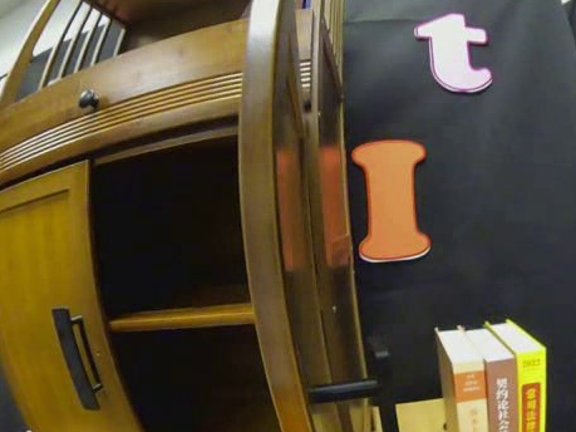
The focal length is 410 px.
- Which is further into the scene, the spot at x=560, y=268 or the spot at x=119, y=337? Answer in JSON.
- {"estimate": "spot at x=560, y=268"}
- Estimate depth: the spot at x=487, y=199. Use metres. Answer in JSON.
- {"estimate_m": 0.913}
- Depth of the spot at x=186, y=261 from the viewer? Use metres. Answer in JSON.
- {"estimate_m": 0.881}
- The spot at x=566, y=290 — depth? Use metres. Answer in JSON.
- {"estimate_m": 0.830}
